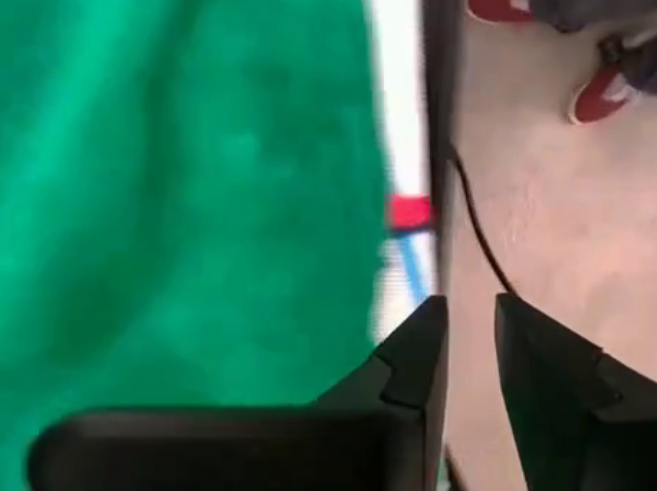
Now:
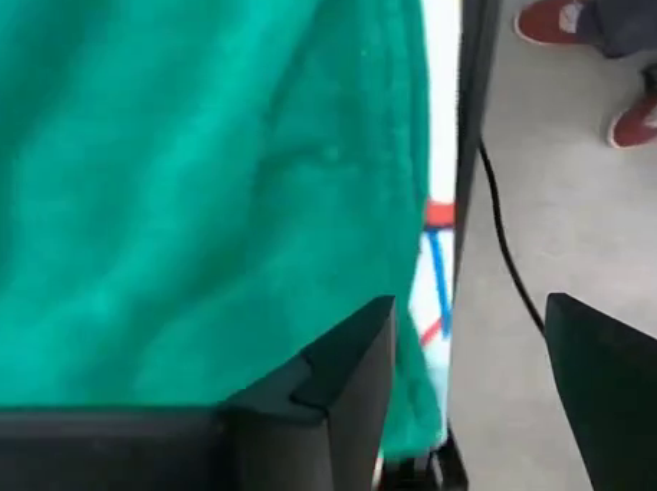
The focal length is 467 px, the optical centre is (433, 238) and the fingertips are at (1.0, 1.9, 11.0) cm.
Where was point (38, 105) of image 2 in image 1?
out of view
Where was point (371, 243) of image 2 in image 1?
[317, 259]
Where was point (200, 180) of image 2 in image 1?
[55, 199]
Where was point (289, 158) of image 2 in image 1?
[198, 153]
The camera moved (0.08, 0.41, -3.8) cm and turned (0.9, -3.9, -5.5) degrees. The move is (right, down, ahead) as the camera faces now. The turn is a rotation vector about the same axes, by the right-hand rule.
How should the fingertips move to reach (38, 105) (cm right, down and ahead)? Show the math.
In image 1: out of view, so can't triangulate
Depth ≈ 14.0 cm
Right of the camera ≈ -12.0 cm
Down from the camera ≈ -4.0 cm
From the fingertips = (right, down, depth) − fingertips = (-12.0, -4.0, 14.0) − (1.0, 1.9, 11.0) = (-13.0, -5.9, 3.0) cm
Between the fingers? no
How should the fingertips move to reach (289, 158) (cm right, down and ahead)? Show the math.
In image 1: (198, 153)
Lens distortion: small
With the camera's turn undone = (198, 153) rotated by (-0.9, 3.9, 5.5) degrees = (246, 143)
Disparity in x = 246 − 289 = -43 px
Pixels from centre = 246 − 433 = -187 px
Depth = (focal length × move right − pixels from centre × move ahead) ÷ disparity = (467 × 0.08 − (-187) × (-3.8)) ÷ (-43) = (37.36 − 710.6) ÷ (-43) = -673.24 ÷ (-43) = 15.7 cm
Right of the camera = (x − centre x) × depth ÷ focal length = (289 − 433) × 15.7 ÷ 467 = -4.8 cm
Down from the camera = (y − centre y) × depth ÷ focal length = (158 − 238) × 15.7 ÷ 467 = -2.7 cm
From the fingertips = (right, down, depth) − fingertips = (-4.8, -2.7, 15.7) − (1.0, 1.9, 11.0) = (-5.8, -4.6, 4.7) cm
Between the fingers? no
